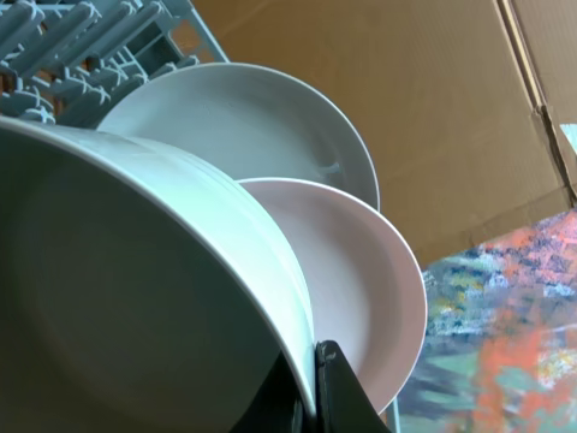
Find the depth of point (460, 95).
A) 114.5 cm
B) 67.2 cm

B

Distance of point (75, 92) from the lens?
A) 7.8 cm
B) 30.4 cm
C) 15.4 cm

B

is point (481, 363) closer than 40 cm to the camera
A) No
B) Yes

A

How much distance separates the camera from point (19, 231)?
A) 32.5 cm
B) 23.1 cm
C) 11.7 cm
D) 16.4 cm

C

